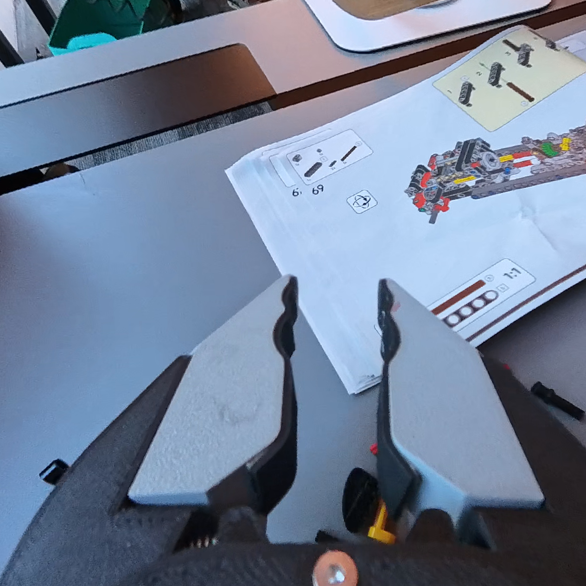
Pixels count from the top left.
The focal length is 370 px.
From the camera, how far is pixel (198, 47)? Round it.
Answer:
~0.38 meters
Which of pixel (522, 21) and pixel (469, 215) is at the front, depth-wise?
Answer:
pixel (469, 215)
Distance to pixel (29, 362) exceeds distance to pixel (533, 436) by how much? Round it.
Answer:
~0.16 meters
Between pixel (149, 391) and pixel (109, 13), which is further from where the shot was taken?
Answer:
pixel (109, 13)
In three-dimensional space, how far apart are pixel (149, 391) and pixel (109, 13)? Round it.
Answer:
~1.86 meters
